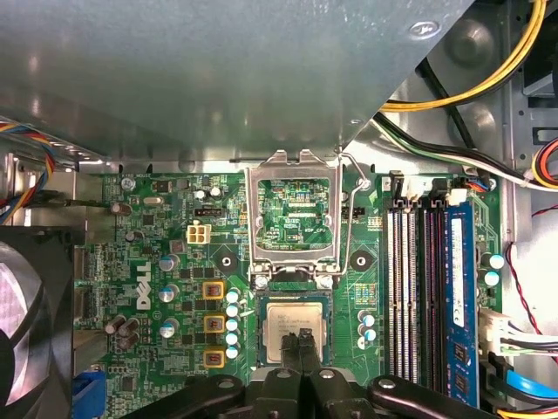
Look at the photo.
Work out how far the metal socket lid at x=253, y=217 is from the camera's viewpoint. Answer in mm.
182mm.

Work out how far the point at x=390, y=343 is from the camera's viewpoint. Answer in mm.
191mm.

Work out how far the black fan at x=26, y=332 is from the camera's viewpoint. Answer in mm.
131mm.

